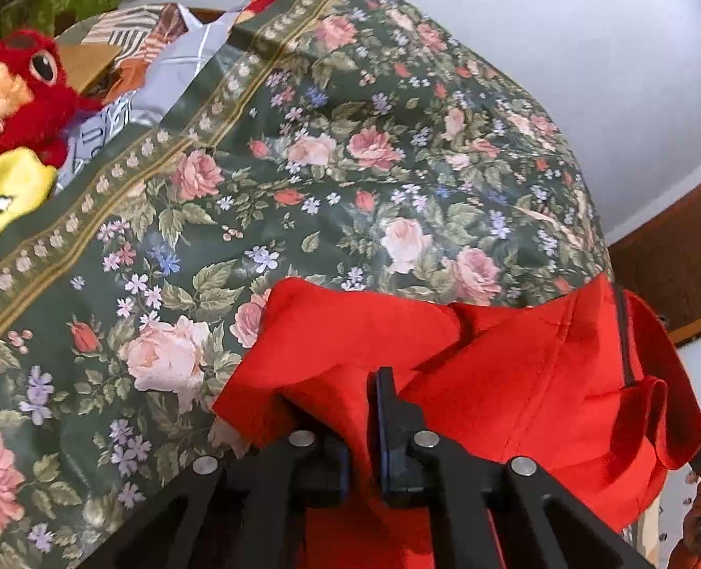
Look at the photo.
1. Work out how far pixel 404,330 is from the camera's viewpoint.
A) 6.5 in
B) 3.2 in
A) 6.5 in
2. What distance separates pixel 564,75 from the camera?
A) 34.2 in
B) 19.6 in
A) 34.2 in
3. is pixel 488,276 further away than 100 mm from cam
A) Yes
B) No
A) Yes
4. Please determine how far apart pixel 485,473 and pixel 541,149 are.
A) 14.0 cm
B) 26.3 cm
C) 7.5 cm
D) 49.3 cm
D) 49.3 cm
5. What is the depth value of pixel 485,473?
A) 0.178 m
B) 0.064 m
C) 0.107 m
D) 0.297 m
B) 0.064 m
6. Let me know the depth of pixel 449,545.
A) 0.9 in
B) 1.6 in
B) 1.6 in
